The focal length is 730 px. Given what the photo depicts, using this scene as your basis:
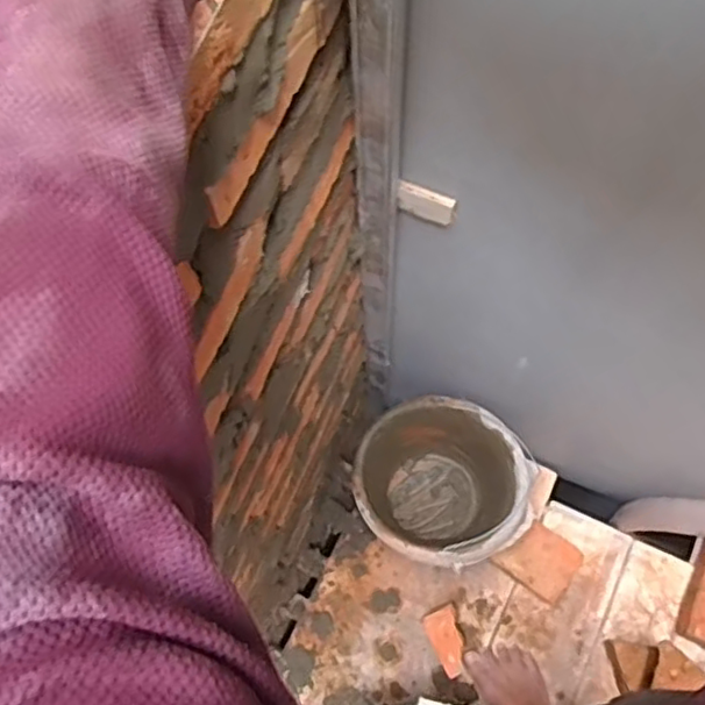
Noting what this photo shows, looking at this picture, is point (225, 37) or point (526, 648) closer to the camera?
point (225, 37)

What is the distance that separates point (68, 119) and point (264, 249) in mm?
305

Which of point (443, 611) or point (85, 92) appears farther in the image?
point (443, 611)

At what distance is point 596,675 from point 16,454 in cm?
125.9

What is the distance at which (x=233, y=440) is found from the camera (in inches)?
23.00

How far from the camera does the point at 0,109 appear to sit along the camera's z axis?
19.3cm

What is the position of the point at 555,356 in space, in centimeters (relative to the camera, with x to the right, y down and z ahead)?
(25.6, 0.5, 92.0)

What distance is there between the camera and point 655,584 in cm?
122.5

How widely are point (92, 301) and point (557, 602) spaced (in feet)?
3.898

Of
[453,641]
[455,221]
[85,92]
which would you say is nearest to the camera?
[85,92]

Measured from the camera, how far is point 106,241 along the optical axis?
0.181 m

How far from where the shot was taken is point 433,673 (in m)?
1.191

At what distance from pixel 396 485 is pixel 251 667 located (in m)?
1.123

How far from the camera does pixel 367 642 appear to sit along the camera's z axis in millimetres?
1212

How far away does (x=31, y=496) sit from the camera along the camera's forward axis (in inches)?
5.41

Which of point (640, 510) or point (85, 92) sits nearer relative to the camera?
point (85, 92)

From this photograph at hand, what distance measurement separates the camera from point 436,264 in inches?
32.12

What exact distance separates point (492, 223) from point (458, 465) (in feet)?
2.096

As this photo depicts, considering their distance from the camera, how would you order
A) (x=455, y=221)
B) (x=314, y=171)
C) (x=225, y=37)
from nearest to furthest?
(x=225, y=37) < (x=314, y=171) < (x=455, y=221)

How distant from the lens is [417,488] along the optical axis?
1.258 m

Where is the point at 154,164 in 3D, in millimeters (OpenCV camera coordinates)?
(-57, -54, 210)

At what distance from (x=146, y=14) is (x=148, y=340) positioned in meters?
0.126

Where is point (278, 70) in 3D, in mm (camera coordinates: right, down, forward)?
(-41, -157, 406)
